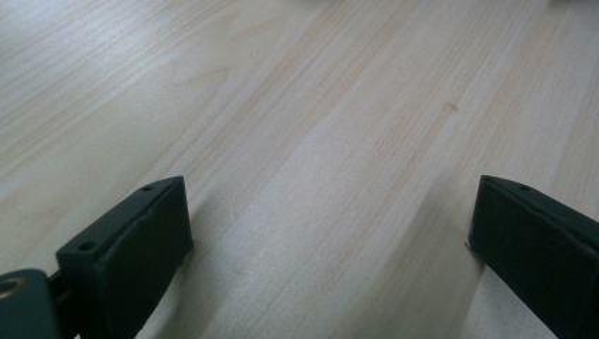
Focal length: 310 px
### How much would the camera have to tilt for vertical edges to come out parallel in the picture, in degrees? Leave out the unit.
62

